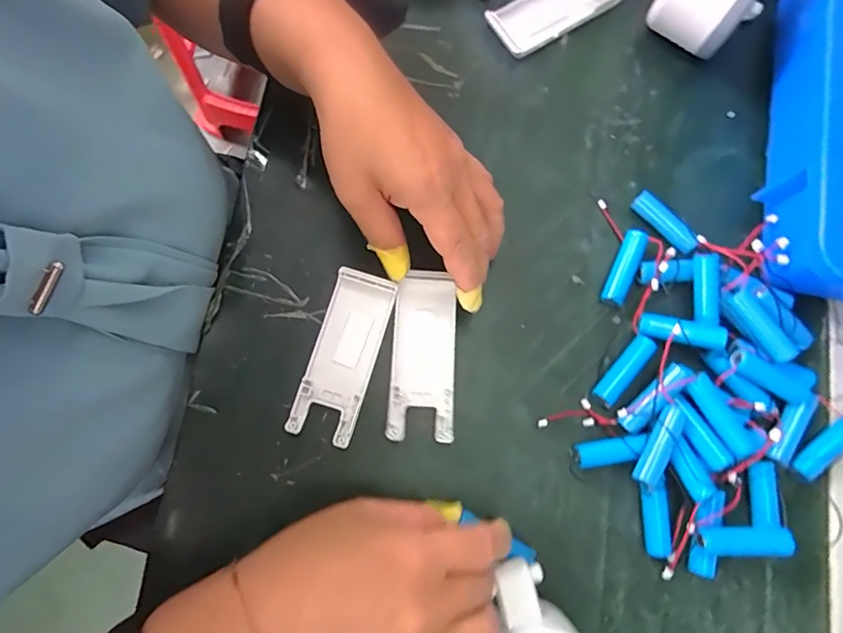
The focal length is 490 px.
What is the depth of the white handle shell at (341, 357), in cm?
30.8
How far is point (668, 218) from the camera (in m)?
0.324
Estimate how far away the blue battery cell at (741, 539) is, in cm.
28.3
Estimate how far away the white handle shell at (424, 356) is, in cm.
31.0
